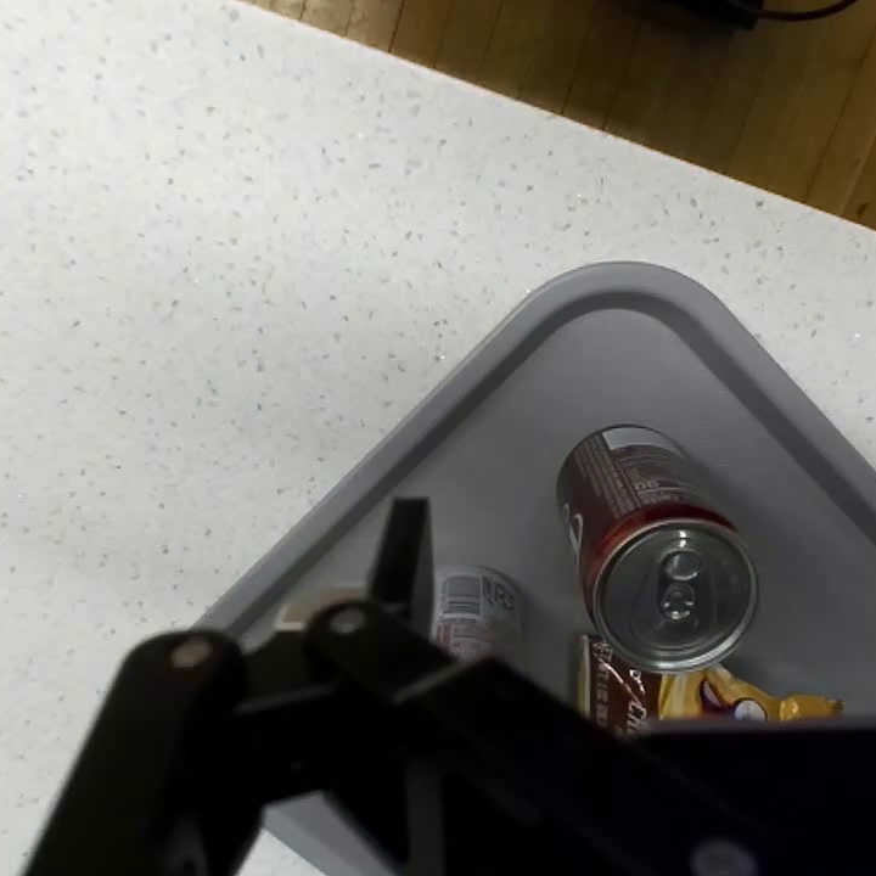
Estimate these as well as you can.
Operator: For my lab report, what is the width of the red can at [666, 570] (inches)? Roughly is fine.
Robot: 2 inches
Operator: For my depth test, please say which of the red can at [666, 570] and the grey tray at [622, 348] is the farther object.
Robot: the grey tray
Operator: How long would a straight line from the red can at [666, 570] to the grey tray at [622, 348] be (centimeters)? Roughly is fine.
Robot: 12 centimeters
